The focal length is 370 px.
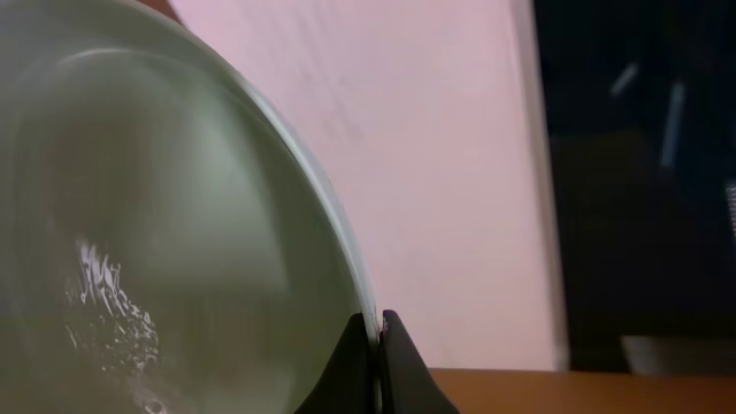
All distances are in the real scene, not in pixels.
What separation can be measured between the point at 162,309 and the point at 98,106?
0.224ft

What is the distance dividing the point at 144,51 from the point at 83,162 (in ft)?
0.15

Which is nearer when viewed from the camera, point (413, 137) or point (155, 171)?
point (155, 171)

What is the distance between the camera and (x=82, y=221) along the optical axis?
0.419ft

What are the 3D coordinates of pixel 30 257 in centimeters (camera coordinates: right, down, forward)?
(-12.2, 1.9, 13.5)

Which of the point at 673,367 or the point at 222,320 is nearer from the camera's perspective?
the point at 222,320

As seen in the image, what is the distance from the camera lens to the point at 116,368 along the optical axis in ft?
0.43

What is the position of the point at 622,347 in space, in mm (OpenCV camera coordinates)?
(514, 284, 736)

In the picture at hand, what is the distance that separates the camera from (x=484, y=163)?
48.5 centimetres

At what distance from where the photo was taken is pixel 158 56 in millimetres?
103

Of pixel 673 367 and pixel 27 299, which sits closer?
pixel 27 299

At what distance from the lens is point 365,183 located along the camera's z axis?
0.55 m

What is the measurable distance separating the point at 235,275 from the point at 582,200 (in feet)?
1.74

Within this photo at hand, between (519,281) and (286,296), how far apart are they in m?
0.61

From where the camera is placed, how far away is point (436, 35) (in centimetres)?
38.3

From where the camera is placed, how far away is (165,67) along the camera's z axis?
0.341ft

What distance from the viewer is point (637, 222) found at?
0.53m

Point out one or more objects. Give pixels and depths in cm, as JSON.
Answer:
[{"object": "pale mint plate", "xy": [173, 230], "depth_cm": 11.8}]
